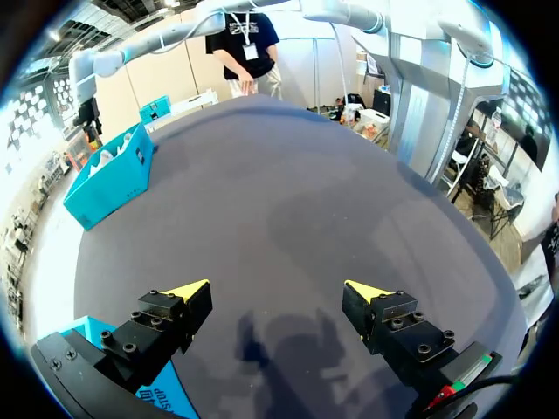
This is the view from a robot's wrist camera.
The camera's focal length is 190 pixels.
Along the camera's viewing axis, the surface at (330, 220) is 31.2 cm out.
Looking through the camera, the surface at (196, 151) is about 52.9 cm away.
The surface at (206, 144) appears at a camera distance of 55.4 cm.
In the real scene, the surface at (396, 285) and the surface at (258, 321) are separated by 20.7 cm, point to point.
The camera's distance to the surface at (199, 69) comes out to 151.9 cm.
